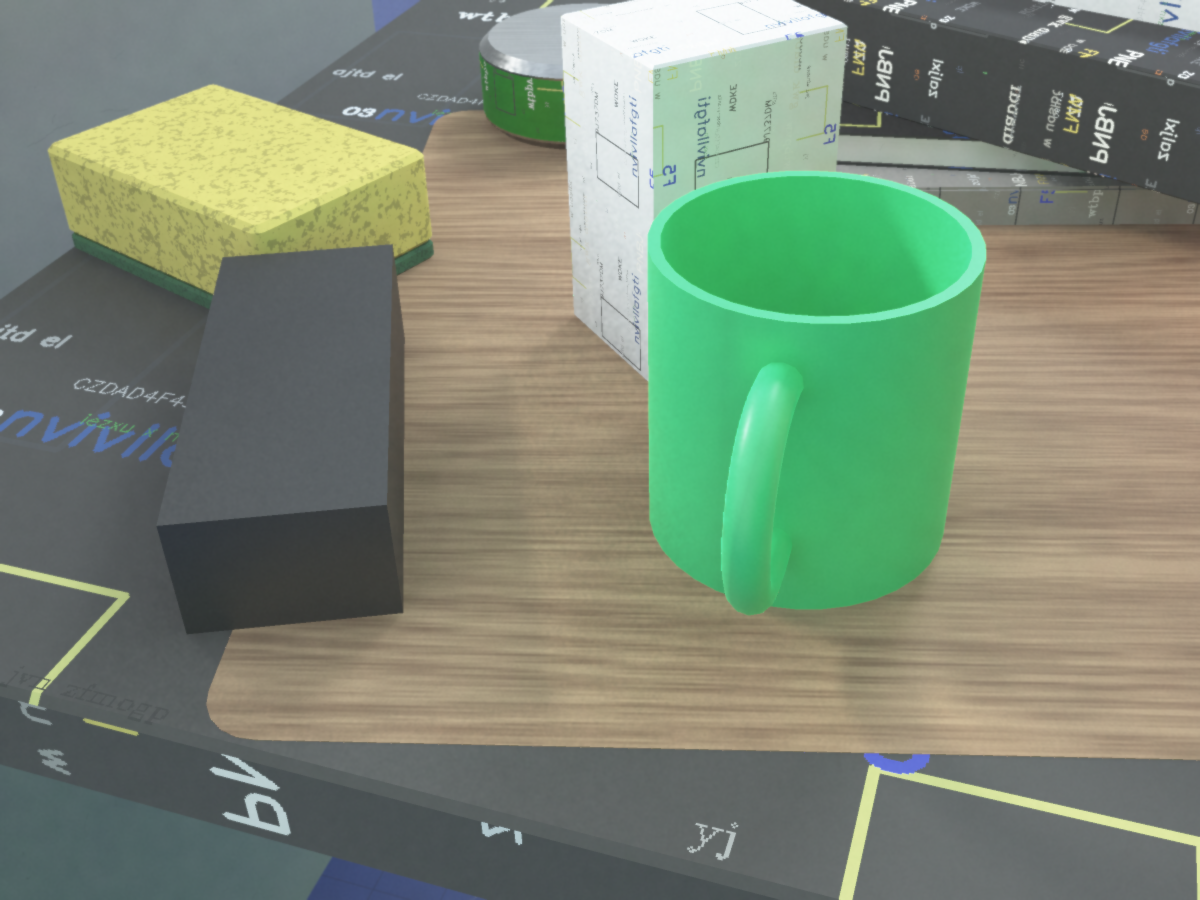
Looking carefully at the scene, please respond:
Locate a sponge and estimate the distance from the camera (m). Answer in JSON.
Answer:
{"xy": [235, 189], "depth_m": 0.427}

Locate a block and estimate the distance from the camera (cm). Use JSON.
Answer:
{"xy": [292, 446], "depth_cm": 32.1}

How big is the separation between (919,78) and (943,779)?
0.945 feet

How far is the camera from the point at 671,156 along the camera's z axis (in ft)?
1.175

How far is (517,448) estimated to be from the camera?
0.375m

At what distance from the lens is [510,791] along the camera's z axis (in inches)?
10.87

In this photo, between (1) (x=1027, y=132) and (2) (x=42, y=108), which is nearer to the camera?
(1) (x=1027, y=132)

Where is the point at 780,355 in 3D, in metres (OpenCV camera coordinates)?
(0.037, -0.020, 0.279)

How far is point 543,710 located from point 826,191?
144mm

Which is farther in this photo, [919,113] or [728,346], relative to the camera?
[919,113]

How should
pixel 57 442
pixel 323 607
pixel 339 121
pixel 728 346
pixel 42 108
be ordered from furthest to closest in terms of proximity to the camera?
pixel 42 108, pixel 339 121, pixel 57 442, pixel 323 607, pixel 728 346

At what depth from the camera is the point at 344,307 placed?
1.234 ft

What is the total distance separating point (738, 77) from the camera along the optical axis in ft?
1.167

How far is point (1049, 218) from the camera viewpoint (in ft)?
1.563

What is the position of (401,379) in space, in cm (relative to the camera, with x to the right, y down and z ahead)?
(-5.8, -2.1, 39.1)

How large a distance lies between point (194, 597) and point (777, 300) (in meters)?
0.163

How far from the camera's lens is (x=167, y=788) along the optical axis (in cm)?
30.4

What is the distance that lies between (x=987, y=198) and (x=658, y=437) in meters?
0.214

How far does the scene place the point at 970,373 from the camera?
0.400 meters
